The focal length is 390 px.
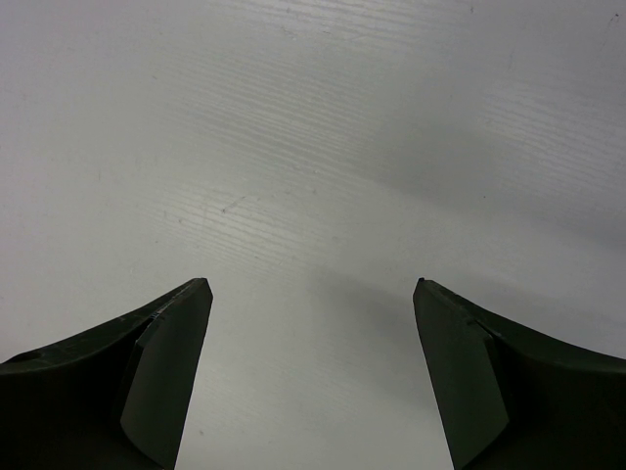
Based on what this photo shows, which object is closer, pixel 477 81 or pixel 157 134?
pixel 477 81

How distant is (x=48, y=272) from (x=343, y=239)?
0.261m

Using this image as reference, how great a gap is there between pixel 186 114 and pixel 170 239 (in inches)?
3.40

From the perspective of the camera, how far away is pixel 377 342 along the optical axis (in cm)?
23.8

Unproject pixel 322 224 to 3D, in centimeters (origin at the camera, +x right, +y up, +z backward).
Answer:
(0.7, 0.5, -22.7)

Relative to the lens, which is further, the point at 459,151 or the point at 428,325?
the point at 459,151

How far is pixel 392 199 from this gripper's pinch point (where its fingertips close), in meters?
0.084

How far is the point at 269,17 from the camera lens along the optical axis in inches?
7.94

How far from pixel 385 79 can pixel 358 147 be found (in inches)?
1.42

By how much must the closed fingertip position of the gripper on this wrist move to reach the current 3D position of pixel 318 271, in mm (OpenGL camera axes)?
(5, -3, -88)

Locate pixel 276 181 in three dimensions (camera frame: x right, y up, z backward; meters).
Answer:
(-0.020, 0.030, -0.228)

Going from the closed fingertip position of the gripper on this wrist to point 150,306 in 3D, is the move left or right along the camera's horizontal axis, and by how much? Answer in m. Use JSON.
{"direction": "left", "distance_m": 0.046}

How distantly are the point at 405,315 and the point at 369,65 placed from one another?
0.458ft

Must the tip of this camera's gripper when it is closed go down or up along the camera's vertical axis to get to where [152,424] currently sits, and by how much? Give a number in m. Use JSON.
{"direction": "down", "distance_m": 0.028}

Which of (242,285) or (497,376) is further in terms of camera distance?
(242,285)

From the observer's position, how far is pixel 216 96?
0.738ft

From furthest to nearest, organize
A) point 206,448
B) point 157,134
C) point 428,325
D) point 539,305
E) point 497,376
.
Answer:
point 206,448 > point 157,134 > point 539,305 > point 428,325 > point 497,376

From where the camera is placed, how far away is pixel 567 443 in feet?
0.202

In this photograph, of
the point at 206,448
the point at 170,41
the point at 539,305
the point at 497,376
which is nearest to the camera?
the point at 497,376

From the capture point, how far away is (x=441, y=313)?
0.379 ft

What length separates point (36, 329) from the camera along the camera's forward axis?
351mm

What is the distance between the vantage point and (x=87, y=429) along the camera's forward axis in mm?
71

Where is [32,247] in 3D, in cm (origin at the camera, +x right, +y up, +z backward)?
(-23.2, -1.2, -32.0)

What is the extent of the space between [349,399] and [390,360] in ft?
0.145

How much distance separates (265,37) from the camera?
20.6cm

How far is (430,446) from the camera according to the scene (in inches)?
9.75

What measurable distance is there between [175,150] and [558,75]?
0.690ft
